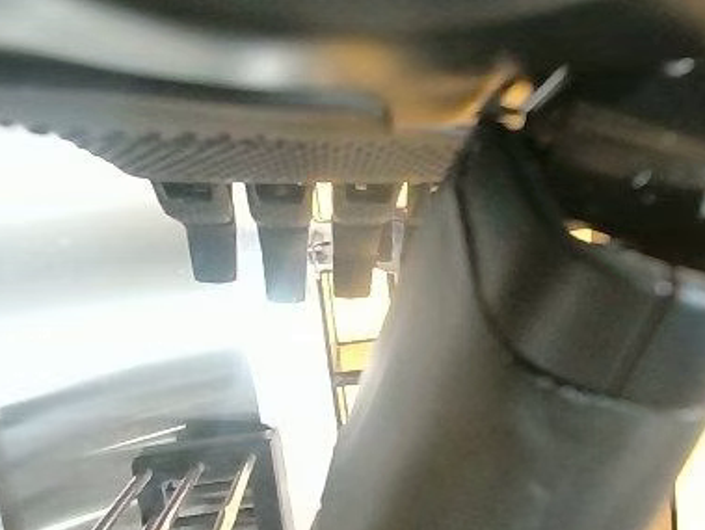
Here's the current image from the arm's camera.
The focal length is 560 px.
**Question:** Relative to the camera, is pixel (255,149) nearer than pixel (192,222)?
A. Yes
B. No
**Answer:** A.

**Question:** distance from pixel (255,149) to pixel (192,222)?
A. 0.137 meters
B. 0.064 meters
**Answer:** B.

**Question:** quick q: pixel (581,58) under 0.04 meters from the cam?
A. Yes
B. No
**Answer:** B.

**Question:** the depth at pixel (529,136)?
A. 0.027 meters
B. 0.006 meters
C. 0.013 meters
D. 0.056 meters
**Answer:** D.

**Question:** Could you estimate how far pixel (490,406) is from the camera?
A. 0.014 meters
B. 0.027 meters
C. 0.051 meters
**Answer:** C.

**Question:** What's the depth to pixel (387,53)?
A. 0.053 meters
B. 0.026 meters
**Answer:** A.

